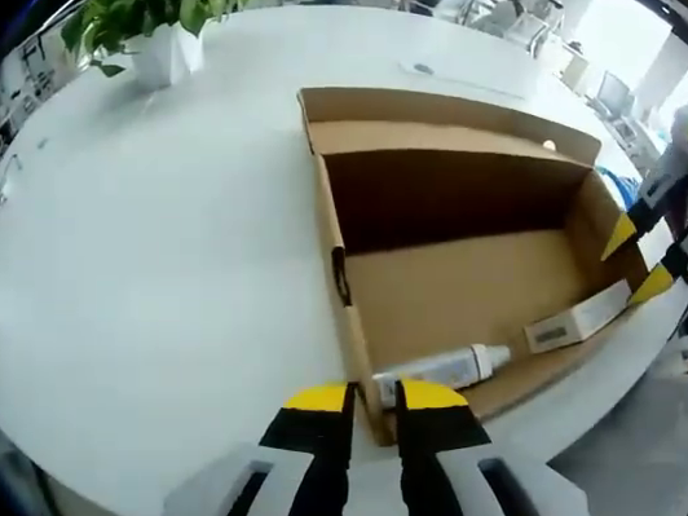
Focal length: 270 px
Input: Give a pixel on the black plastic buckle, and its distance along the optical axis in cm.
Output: I can't answer that: there isn't a black plastic buckle in the photo.
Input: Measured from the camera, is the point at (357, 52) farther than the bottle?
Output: Yes.
